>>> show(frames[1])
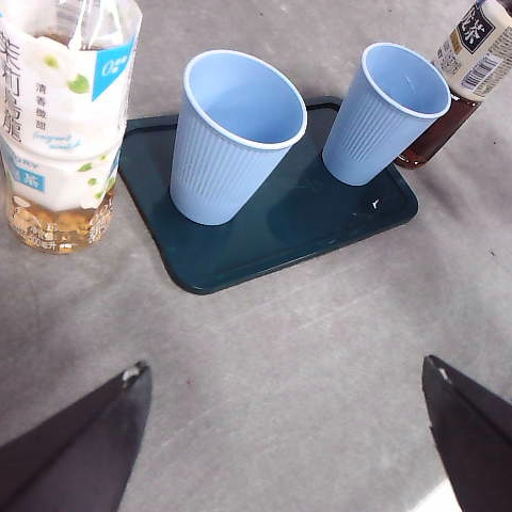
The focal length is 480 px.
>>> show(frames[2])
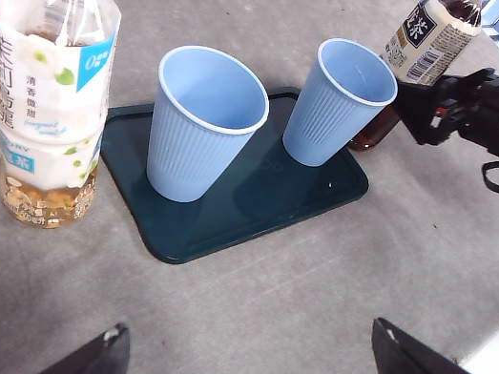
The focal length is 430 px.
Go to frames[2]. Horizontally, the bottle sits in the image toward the right.
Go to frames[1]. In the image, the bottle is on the right.
